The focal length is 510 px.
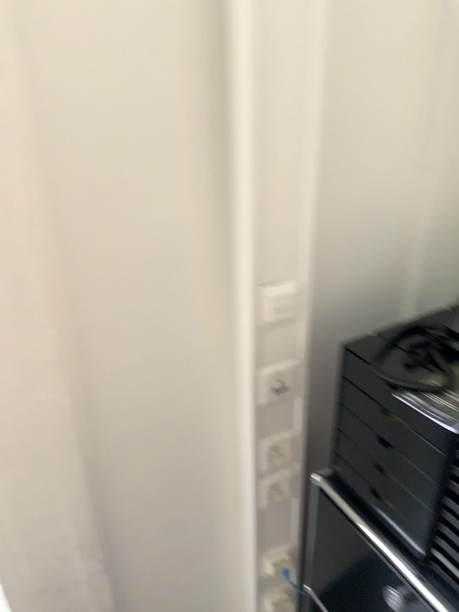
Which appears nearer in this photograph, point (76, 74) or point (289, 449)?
point (76, 74)

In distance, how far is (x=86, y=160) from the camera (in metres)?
0.76

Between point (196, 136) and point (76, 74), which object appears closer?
point (76, 74)

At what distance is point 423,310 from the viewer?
1135 mm

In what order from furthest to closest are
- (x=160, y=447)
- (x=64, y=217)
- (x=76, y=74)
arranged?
(x=160, y=447) → (x=64, y=217) → (x=76, y=74)

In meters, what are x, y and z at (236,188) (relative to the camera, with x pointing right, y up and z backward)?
(0.01, 0.18, -0.85)

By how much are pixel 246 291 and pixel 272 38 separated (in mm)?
416

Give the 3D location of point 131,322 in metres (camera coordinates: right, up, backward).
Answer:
(-0.17, -0.04, -0.90)

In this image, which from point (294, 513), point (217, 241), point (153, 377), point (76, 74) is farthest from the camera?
point (294, 513)

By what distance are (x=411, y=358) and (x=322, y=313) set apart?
22 cm

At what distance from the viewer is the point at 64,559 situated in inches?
40.6

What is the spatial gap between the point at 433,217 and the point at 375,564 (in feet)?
2.23

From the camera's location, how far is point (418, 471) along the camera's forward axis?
2.75 ft

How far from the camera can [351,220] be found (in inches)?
39.3

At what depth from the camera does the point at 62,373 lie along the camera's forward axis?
86cm

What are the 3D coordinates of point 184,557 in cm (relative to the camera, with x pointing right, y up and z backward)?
(-10, -60, -120)

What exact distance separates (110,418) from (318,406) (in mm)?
460

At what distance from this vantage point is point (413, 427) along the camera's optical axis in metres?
0.83

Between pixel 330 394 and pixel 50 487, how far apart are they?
610 mm

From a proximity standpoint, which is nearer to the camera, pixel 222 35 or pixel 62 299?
pixel 222 35

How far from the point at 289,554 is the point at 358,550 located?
0.17m

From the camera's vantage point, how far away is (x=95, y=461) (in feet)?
3.22

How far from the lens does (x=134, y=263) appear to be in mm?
856
